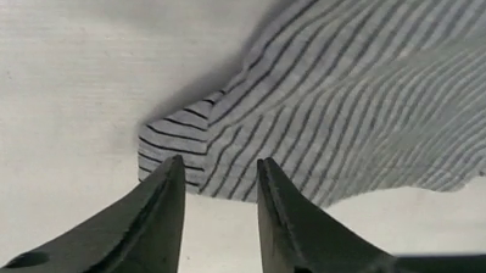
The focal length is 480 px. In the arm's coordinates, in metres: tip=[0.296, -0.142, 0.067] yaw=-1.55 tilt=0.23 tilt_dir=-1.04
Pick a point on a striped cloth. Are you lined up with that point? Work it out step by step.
Striped cloth: pixel (475, 7)
Spot straight below the gripper: (200, 56)
Gap right in the picture ~ 0.111 m
Gap up in the picture ~ 0.012 m
Picture right, in the arm's axes = (cos(yaw), sin(yaw)) = (cos(-1.55), sin(-1.55)) = (0.021, -1.000)
Picture up, in the arm's axes = (-sin(yaw), cos(yaw)) = (1.000, 0.021)
Move = gap right * picture right + gap up * picture up = 0.111 * (0.021, -1.000) + 0.012 * (1.000, 0.021) = (0.014, -0.111) m
Goal = tip + move = (0.296, -0.142) + (0.014, -0.111) = (0.310, -0.253) m
Distance to move = sqrt(0.014**2 + (-0.111)**2) = 0.112 m
Lined up (within 0.02 m)? 0.112 >= 0.02, so no
